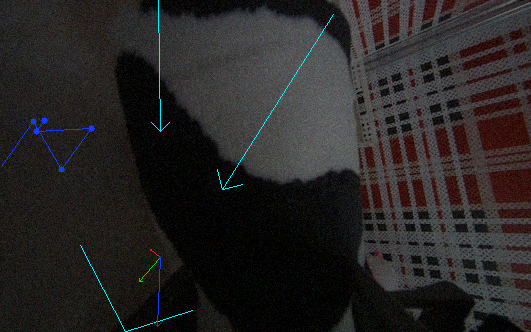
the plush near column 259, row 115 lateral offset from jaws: Left: 0.003 meters
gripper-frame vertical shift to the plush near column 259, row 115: Up: 0.075 meters
